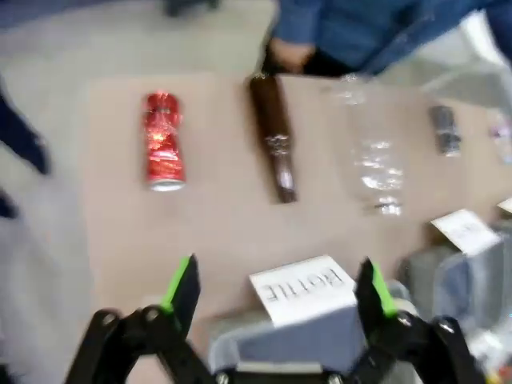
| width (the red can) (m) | 0.046 |
